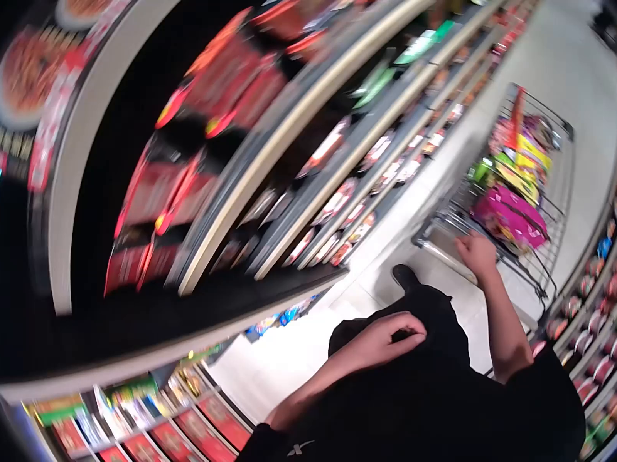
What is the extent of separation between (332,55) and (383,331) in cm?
48.0

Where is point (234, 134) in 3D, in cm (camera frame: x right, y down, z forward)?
(-11.6, -14.8, 33.2)

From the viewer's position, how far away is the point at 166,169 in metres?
0.284

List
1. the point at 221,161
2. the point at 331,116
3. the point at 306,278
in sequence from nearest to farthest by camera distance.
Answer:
1. the point at 221,161
2. the point at 331,116
3. the point at 306,278

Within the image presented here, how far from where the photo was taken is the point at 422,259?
1374 millimetres

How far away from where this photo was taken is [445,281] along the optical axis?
54.19 inches

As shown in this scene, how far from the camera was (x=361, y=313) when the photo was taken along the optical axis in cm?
154.1

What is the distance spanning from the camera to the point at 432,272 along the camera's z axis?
4.509 feet

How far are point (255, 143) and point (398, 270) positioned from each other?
1.194m

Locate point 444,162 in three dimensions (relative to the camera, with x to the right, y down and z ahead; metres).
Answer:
(0.826, -0.423, 1.240)

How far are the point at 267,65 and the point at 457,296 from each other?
1.720 meters

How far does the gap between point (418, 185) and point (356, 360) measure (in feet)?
3.974

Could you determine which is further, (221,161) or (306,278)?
(306,278)

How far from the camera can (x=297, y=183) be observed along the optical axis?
2.181 ft

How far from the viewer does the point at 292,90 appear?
34.0 cm

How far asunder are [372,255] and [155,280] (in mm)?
1286

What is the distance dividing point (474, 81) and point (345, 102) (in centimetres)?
104.1

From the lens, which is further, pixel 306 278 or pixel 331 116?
pixel 306 278

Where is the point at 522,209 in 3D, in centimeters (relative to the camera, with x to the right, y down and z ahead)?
(63.6, -6.7, 48.9)

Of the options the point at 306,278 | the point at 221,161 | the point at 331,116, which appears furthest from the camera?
the point at 306,278

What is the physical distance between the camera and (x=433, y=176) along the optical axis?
1.288m

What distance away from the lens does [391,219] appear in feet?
4.536
